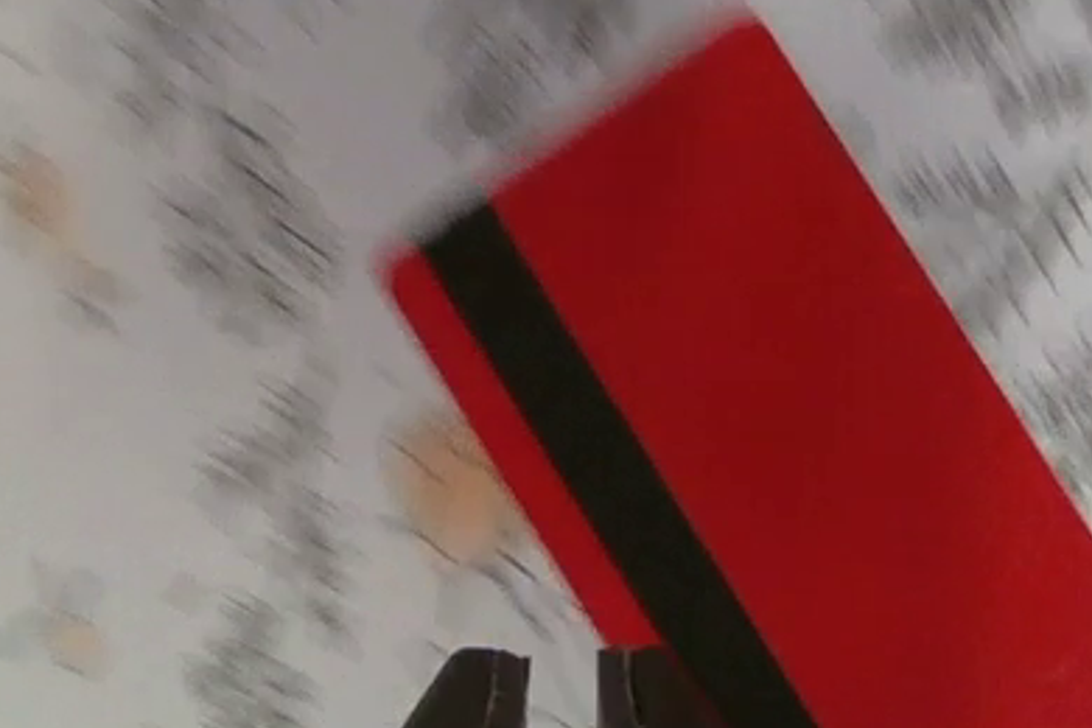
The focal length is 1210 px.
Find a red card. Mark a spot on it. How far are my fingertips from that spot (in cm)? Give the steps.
Where the fingertips would meet: at (578, 713), depth ≈ 9.5 cm
Red card: at (799, 511), depth ≈ 13.0 cm
Forward = object depth − fingertip depth = 13.0 − 9.5 = 3.5 cm
Right of the fingertips ≈ 2.5 cm
Down from the fingertips ≈ -0.9 cm
Total distance = √(forward² + right² + down²) = √(3.5² + 2.5² + (-0.9)²) = 4.4 cm
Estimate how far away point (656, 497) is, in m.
0.136
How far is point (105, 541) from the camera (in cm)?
16.3
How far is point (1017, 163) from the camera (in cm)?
11.9
